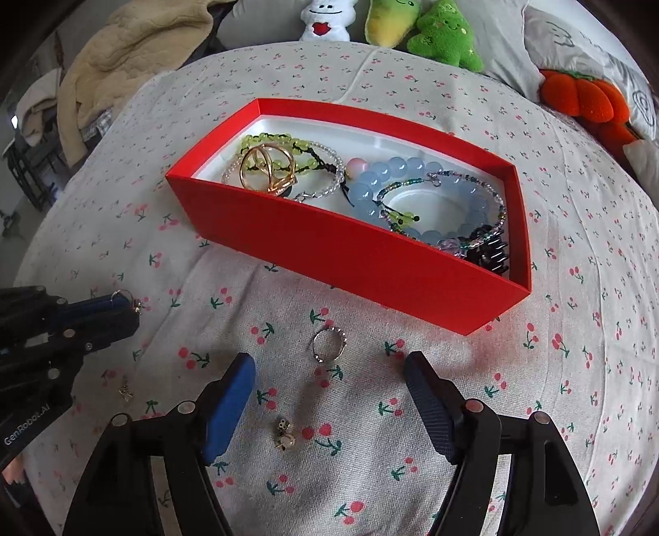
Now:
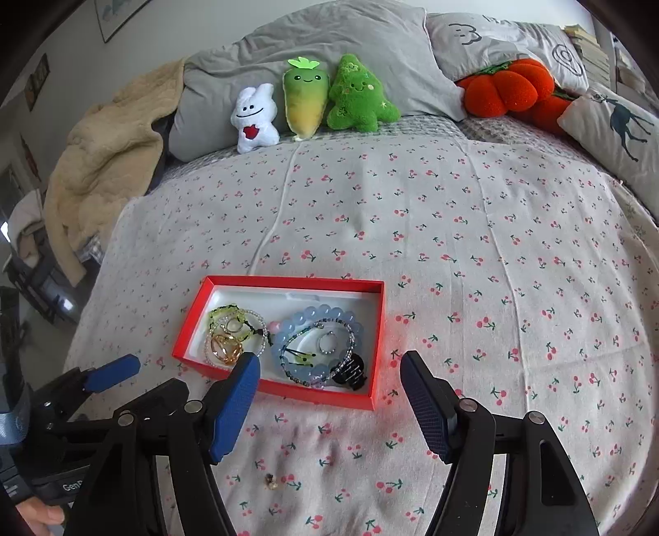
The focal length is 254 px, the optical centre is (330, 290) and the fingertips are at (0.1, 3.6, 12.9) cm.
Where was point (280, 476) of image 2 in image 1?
[303, 426]
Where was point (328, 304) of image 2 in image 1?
[441, 164]
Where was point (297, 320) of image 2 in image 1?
[396, 168]
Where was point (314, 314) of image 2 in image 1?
[421, 168]
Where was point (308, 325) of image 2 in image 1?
[415, 177]
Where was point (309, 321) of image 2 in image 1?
[413, 174]
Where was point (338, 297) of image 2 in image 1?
[453, 163]
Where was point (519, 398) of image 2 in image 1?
[600, 366]
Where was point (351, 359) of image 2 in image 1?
[500, 228]
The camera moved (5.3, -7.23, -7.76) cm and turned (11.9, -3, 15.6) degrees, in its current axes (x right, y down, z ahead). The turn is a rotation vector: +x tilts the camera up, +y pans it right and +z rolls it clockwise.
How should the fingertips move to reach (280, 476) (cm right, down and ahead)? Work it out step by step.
In image 1: (303, 426)
Lens distortion: too large to triangulate
Estimated depth ≈ 16.6 cm
Right of the camera ≈ -4.1 cm
Down from the camera ≈ 15.4 cm
Offset = (right, down, depth) - fingertips = (-4.1, 15.4, 16.6) - (0.1, 3.6, 12.9) = (-4.2, 11.8, 3.7) cm
Would closing now pinch that exact spot? no
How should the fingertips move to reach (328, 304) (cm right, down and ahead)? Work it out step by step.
In image 1: (441, 164)
Lens distortion: too large to triangulate
Estimated depth ≈ 21.6 cm
Right of the camera = (x - centre x) × depth / focal length = (328 - 330) × 21.6 / 254 = -0.2 cm
Down from the camera = (y - centre y) × depth / focal length = (304 - 290) × 21.6 / 254 = 1.2 cm
Offset = (right, down, depth) - fingertips = (-0.2, 1.2, 21.6) - (0.1, 3.6, 12.9) = (-0.3, -2.4, 8.7) cm
Would closing now pinch that exact spot? no
